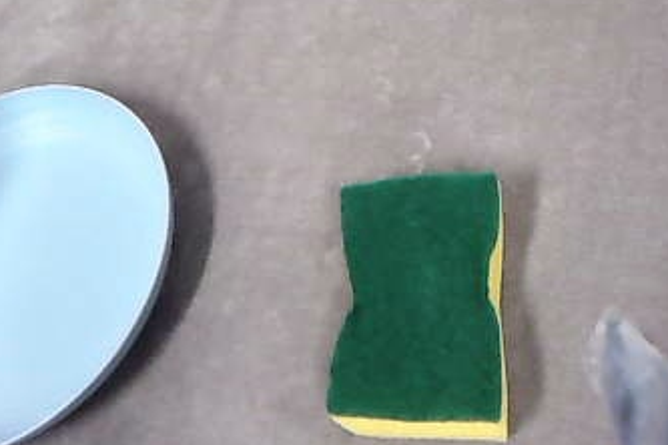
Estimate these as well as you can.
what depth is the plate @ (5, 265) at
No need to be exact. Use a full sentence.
The camera is separated from the plate @ (5, 265) by 47 centimeters.
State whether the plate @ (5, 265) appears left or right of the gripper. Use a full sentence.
For alignment with the plate @ (5, 265), the direction of travel is left.
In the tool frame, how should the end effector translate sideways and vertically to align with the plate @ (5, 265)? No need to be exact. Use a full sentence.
Aligning the claw with the plate @ (5, 265) in the gripper's own frame takes 15 centimeters to the left and 15 centimeters down.
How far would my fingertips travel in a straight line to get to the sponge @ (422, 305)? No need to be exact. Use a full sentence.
The gap from the gripper tips to the sponge @ (422, 305) is around 22 centimeters.
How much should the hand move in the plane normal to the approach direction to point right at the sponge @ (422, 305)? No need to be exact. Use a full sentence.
In the gripper's frame, pointing the fingers straight at the sponge @ (422, 305) calls for a shift of 5 centimeters to the right and 10 centimeters down.
